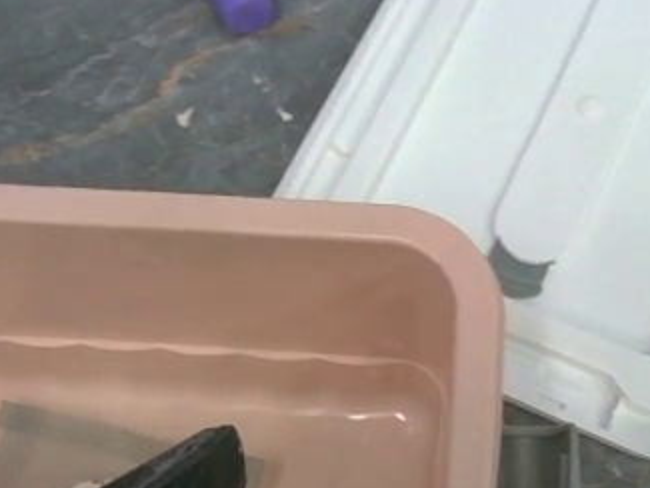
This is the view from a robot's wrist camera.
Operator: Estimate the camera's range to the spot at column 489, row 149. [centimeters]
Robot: 40.3 centimeters.
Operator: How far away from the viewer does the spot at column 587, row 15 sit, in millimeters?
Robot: 422 millimeters.
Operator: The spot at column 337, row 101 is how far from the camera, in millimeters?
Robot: 417 millimeters.
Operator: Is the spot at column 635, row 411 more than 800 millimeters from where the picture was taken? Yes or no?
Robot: No.
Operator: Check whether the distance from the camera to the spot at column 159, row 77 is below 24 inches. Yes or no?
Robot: Yes.
